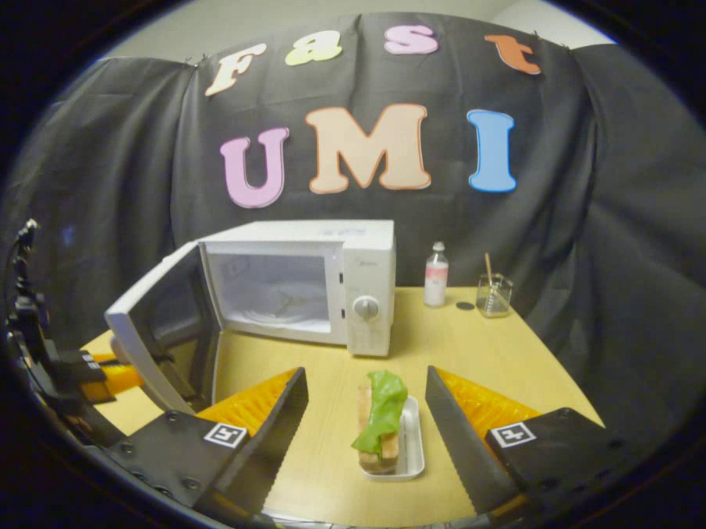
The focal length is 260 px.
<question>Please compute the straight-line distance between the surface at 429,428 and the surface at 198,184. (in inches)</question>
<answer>44.1 inches</answer>
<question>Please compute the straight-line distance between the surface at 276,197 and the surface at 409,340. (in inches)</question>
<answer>25.2 inches</answer>
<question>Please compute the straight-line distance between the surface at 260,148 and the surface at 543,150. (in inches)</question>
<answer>37.0 inches</answer>
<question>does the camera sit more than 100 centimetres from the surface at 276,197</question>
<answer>no</answer>
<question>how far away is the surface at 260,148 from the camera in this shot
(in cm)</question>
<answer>72.6 centimetres</answer>
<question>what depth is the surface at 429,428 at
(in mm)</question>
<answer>280 millimetres</answer>
